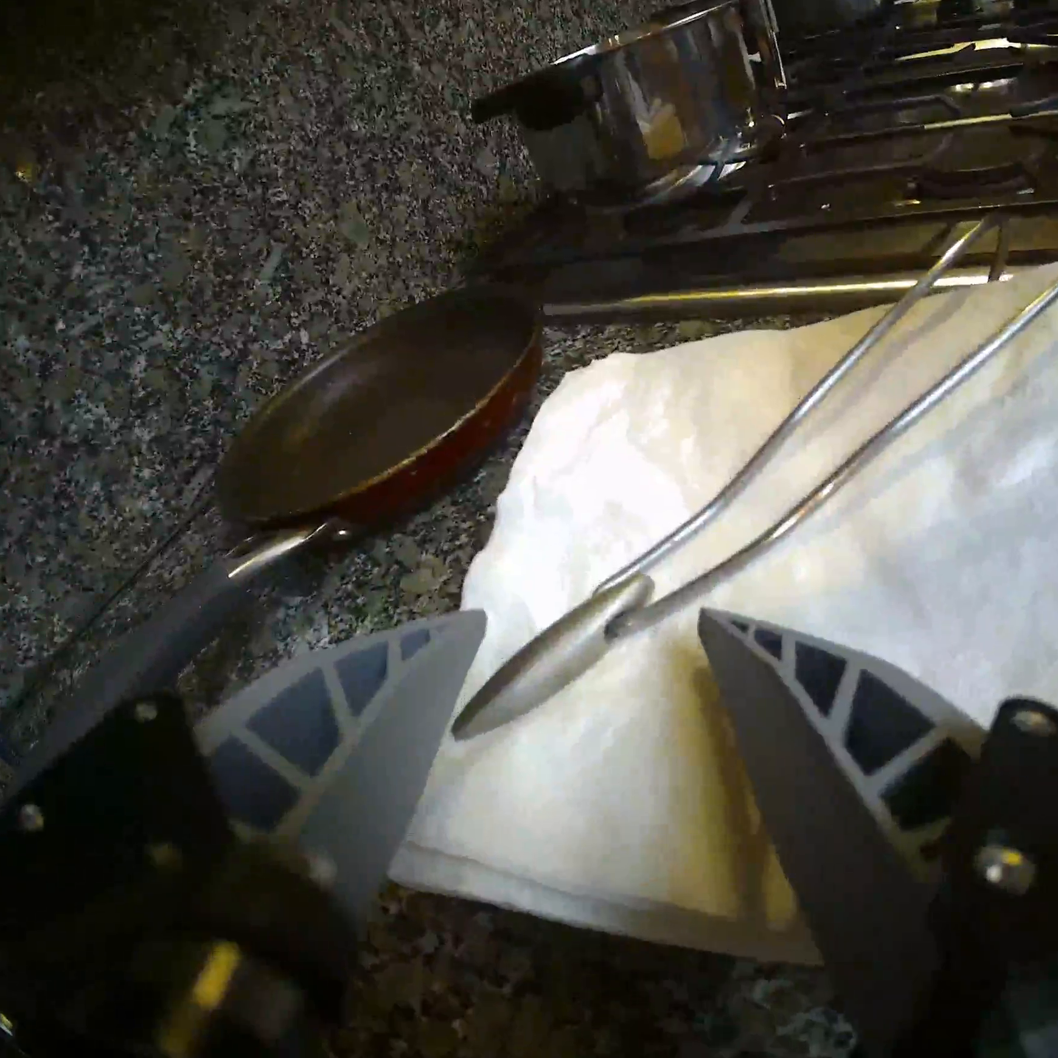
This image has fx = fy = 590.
A straight line from the dark frying pan at <386, 407> to the steel pot at <654, 80> would be 25.7 cm long.
The dark frying pan at <386, 407> lies at roughly 36.5 cm from the camera.
The estimate for the length of the steel pot at <654, 80> is 17.9 cm.
The steel pot at <654, 80> has a width of 10.2 cm.
